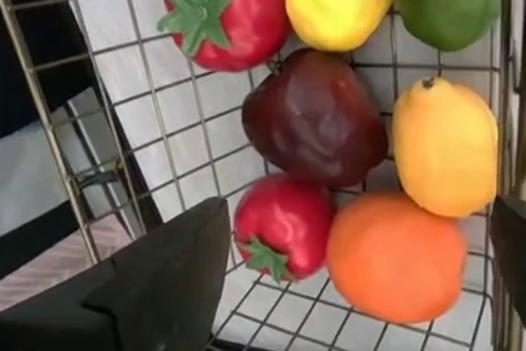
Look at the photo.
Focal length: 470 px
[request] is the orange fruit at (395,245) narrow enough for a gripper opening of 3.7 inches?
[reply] Yes
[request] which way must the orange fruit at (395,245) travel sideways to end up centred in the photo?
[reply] left
